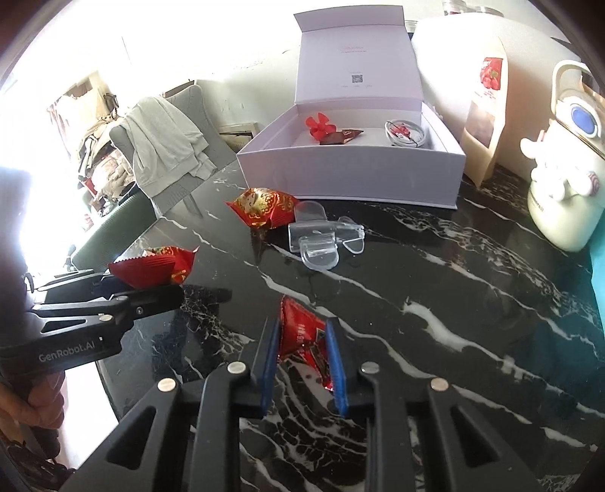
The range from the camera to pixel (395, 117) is 31.1 cm.
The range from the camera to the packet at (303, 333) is 11.5 cm.
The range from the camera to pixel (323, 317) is 14.9 cm.
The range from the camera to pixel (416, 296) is 14.4 cm.
